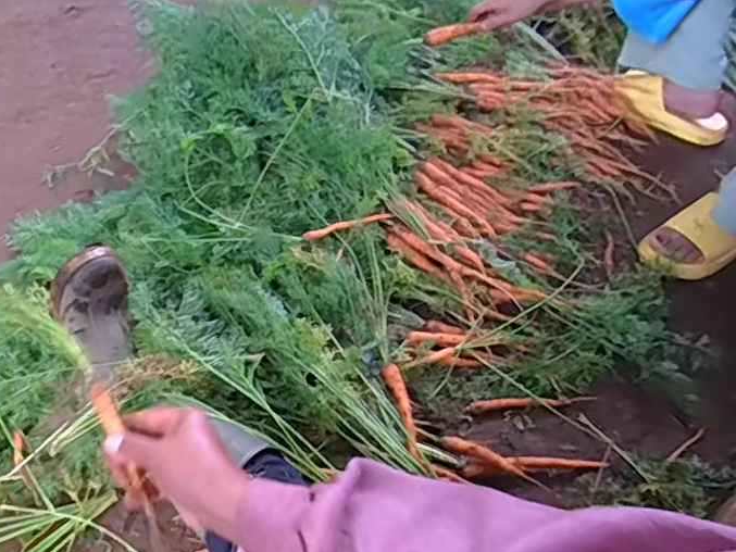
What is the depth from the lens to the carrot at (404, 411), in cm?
84.7
